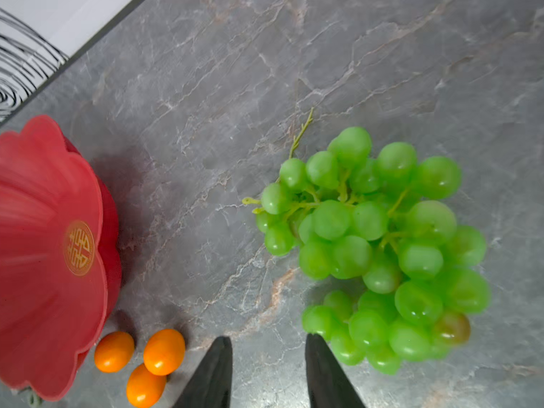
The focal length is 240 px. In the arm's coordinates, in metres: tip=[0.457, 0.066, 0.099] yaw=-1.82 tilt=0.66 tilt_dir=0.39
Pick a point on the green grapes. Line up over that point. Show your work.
Green grapes: at (374, 234)
Spot straight below the gripper: (315, 290)
Offset right in the image ≈ 0.041 m
Offset up in the image ≈ 0.040 m
Image right, in the arm's axes = (cos(yaw), sin(yaw)) = (cos(-1.82), sin(-1.82)) = (-0.247, -0.969)
Image up, in the arm's axes = (-sin(yaw), cos(yaw)) = (0.969, -0.247)
Move = offset right × image right + offset up × image up = 0.041 × (-0.247, -0.969) + 0.040 × (0.969, -0.247) = (0.029, -0.050) m
Target = tip + move = (0.457, 0.066) + (0.029, -0.050) = (0.486, 0.016) m
Distance to move = √(0.029² + (-0.050)²) = 0.058 m
Lined up already (within 0.02 m)? 0.058 ≥ 0.02, so no
